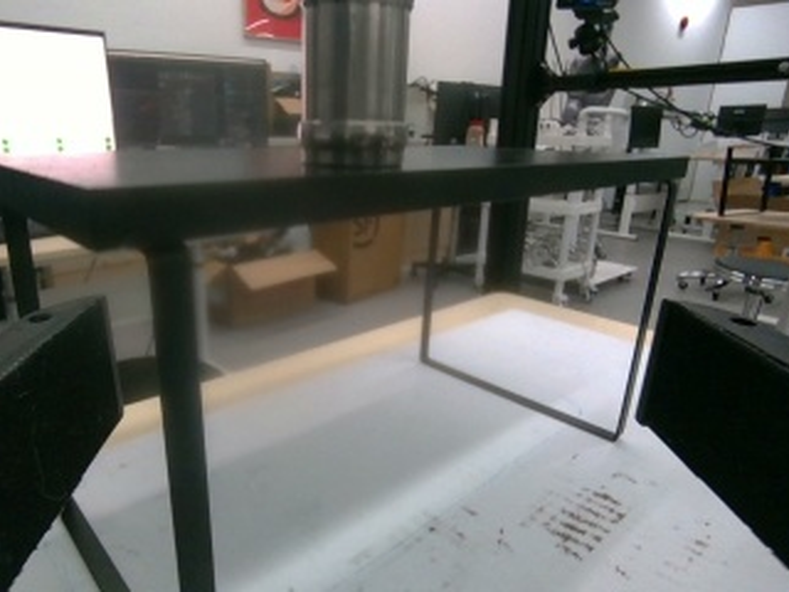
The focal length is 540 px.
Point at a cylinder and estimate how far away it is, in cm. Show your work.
Position in the image: (356, 30)
Opposite edges: (303, 81), (404, 85)
Size in pixels = √((404 − 303)² + (85 − 81)²) = 101 px
True size ≈ 3.7 cm
Depth = focal length × true size ÷ size in pixels = 540 × 3.7 ÷ 101 = 19.8 cm
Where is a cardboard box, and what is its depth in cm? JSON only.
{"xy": [260, 289], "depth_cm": 241.4}
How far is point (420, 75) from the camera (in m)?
3.749
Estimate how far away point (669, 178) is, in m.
0.355
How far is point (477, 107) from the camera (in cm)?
290.5
